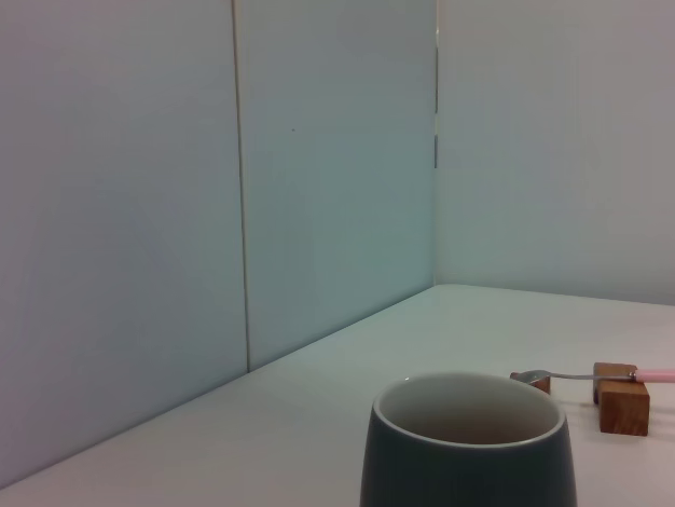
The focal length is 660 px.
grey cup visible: yes
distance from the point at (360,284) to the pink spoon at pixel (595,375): 0.32 m
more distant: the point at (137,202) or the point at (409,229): the point at (409,229)
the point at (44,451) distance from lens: 0.42 m
